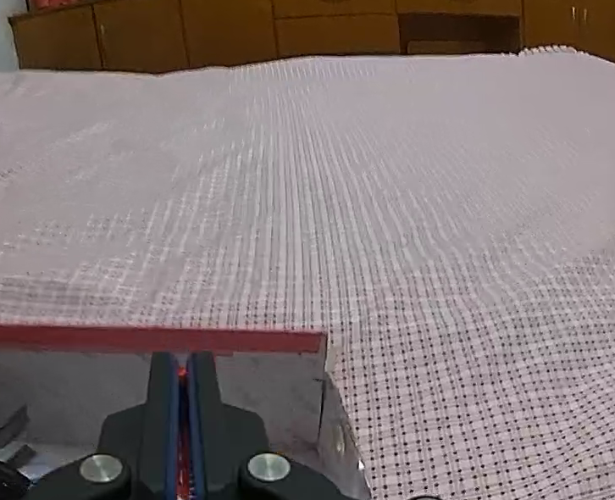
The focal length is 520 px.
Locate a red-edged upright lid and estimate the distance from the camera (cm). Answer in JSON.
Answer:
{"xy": [83, 330], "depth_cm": 21.9}

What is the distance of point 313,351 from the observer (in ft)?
0.73

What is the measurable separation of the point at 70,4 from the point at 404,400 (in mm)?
2189

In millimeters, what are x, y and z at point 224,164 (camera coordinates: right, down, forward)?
(-96, -101, 605)

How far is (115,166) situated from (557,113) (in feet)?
2.20

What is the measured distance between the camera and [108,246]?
442 millimetres

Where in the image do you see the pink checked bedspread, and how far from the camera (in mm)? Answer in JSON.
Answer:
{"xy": [473, 241], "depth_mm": 422}

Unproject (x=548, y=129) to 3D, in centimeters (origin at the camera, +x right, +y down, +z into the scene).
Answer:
(35.4, -16.3, 67.6)

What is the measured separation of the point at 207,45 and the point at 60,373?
199.0 centimetres

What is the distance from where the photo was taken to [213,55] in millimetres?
2000

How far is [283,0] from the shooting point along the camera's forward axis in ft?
6.39

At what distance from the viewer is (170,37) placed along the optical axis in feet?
6.42

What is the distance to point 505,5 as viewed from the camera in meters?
1.99

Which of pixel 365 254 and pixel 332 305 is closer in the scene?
pixel 332 305

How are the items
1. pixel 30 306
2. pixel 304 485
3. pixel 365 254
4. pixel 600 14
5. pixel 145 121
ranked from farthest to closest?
pixel 600 14 > pixel 145 121 > pixel 365 254 > pixel 30 306 > pixel 304 485

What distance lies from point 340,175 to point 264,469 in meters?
0.49

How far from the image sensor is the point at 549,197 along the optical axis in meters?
0.49

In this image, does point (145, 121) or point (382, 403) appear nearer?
point (382, 403)

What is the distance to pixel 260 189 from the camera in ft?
1.76
